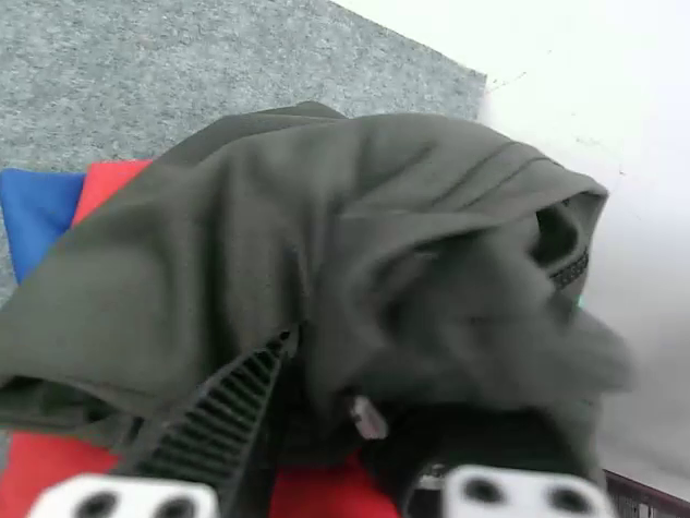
From the lens, the blue shirt seen at (33, 209) is about 175 millimetres away.
A straight line from the blue shirt seen at (33, 209) to the spot at (380, 39) would be 197 millimetres long.
The distance from the camera to the spot at (668, 294) is 300 millimetres.
